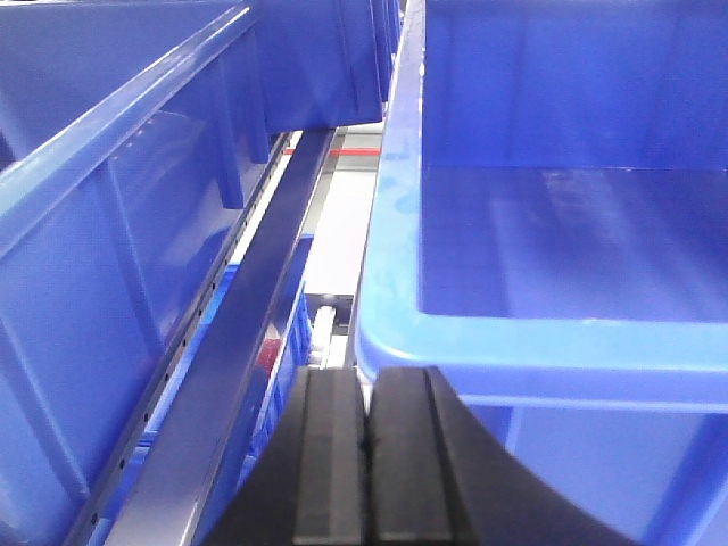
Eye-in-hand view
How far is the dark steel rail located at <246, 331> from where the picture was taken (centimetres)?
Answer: The dark steel rail located at <246, 331> sits about 37.9cm away.
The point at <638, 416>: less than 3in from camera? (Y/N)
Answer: N.
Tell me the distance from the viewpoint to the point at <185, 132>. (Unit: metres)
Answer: It's about 0.403m away.
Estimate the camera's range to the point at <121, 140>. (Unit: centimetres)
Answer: I'd estimate 29.0cm.
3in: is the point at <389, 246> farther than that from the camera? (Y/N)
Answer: Y.
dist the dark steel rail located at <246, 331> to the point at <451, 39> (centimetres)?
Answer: About 33.3cm, straight-line.
